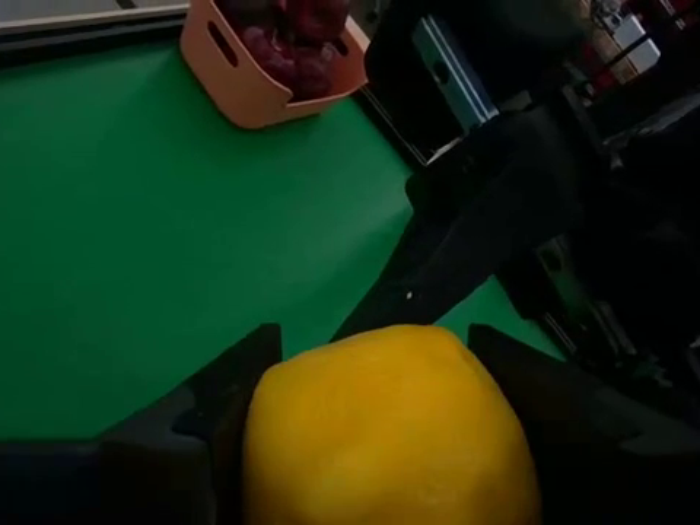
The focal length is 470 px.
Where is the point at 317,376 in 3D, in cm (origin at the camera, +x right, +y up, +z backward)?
(-0.6, -2.0, -8.3)

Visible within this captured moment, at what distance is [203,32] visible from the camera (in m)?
0.438

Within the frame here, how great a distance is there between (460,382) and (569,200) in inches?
2.83

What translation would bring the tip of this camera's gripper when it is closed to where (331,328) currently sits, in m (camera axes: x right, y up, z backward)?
(-0.024, -0.042, -0.335)

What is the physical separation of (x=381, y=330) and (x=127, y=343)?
27.7 centimetres

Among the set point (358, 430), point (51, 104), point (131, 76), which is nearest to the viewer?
point (358, 430)

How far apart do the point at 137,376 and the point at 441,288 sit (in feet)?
0.861

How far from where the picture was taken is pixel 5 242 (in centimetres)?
29.7

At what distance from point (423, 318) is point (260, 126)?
41.2 centimetres

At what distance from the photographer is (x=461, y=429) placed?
0.242 feet

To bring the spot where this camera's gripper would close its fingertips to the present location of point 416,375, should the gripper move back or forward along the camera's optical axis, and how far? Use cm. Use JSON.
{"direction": "back", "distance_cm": 3.0}

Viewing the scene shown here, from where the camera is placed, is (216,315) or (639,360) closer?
(639,360)

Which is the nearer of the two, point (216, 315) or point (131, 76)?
point (216, 315)

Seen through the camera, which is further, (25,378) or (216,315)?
(216,315)

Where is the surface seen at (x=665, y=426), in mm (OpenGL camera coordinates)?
(42, -22, -62)

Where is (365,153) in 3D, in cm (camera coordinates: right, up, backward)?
(2.0, 14.2, -62.3)

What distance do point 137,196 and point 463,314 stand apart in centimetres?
40.4

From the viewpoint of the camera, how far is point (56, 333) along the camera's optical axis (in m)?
0.292

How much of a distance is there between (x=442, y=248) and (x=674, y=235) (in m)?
0.061

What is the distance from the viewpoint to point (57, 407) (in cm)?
27.5

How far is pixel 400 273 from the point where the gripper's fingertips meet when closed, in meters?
0.032

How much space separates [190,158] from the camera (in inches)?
16.84

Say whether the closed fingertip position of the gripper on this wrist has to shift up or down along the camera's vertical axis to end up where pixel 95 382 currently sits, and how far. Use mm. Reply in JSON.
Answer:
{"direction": "down", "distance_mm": 57}

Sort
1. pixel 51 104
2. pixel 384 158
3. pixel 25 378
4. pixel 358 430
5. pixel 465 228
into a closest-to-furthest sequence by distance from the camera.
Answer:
pixel 358 430, pixel 465 228, pixel 25 378, pixel 51 104, pixel 384 158

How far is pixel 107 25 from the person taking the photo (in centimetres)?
41.4

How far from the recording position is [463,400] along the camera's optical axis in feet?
0.256

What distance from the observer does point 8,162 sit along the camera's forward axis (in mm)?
320
